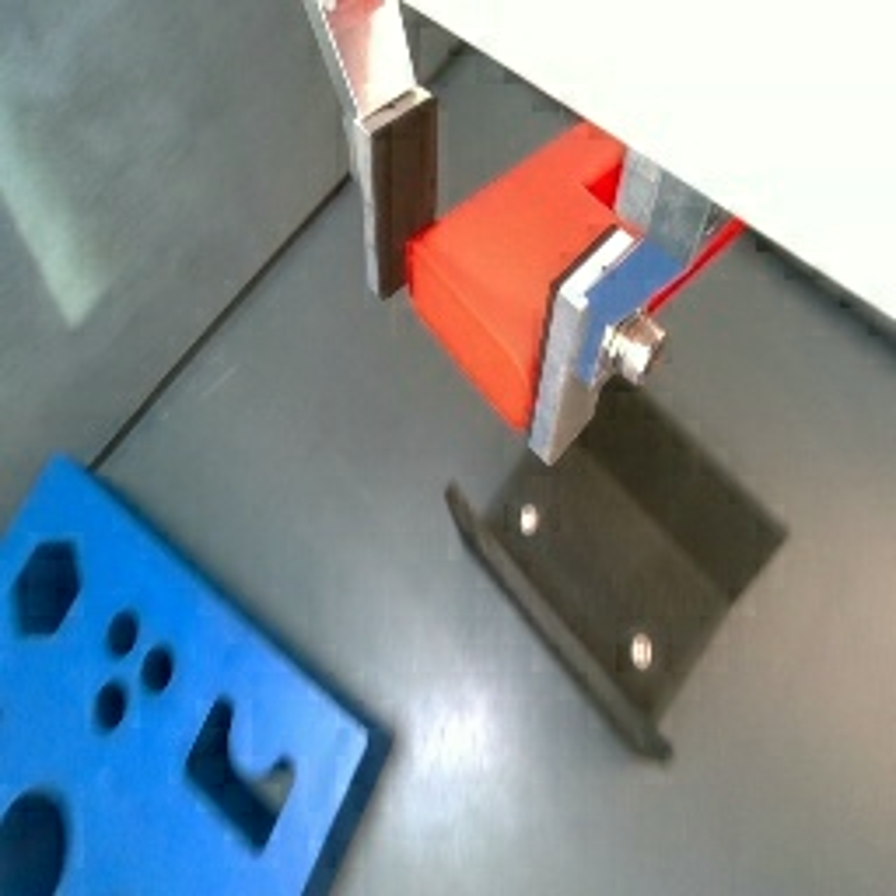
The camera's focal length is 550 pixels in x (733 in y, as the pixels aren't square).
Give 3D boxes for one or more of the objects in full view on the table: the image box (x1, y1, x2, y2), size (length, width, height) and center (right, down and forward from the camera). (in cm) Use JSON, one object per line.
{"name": "dark metal bracket", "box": [448, 382, 784, 760], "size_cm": [11.7, 10.8, 6.5], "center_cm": [8.1, 3.3, 27.1]}

